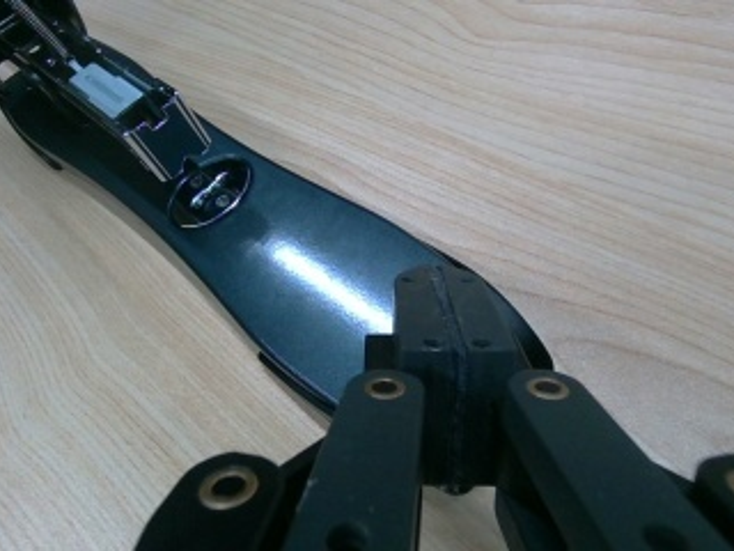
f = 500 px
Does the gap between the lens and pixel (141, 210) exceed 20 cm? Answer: no
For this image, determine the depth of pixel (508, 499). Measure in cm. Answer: around 6.9 cm
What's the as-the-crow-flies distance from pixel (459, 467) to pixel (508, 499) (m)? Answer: around 0.009 m
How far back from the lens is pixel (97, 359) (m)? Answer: around 0.151 m
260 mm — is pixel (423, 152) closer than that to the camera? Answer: yes
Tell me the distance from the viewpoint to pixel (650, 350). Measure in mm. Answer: around 115 mm
